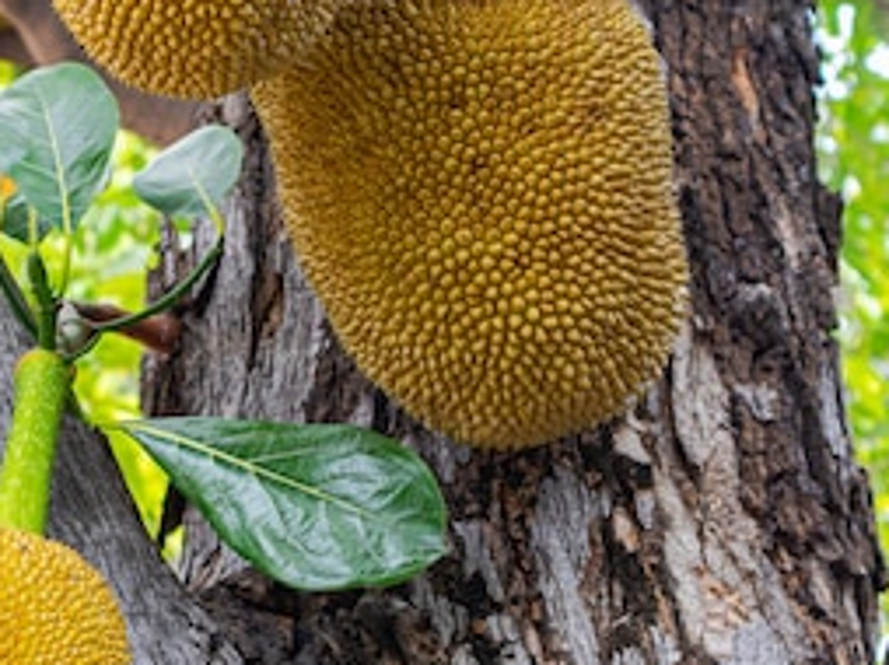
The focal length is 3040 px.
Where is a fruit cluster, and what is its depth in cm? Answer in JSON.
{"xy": [379, 8], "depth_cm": 152.5}
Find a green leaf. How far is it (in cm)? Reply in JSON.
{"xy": [306, 498], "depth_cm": 146.1}
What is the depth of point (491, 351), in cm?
144.0
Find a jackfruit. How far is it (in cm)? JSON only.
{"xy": [484, 141], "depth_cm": 147.7}
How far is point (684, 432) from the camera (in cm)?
154.4
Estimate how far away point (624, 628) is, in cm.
147.8
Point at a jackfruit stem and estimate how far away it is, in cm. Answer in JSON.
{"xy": [33, 442], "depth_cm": 138.1}
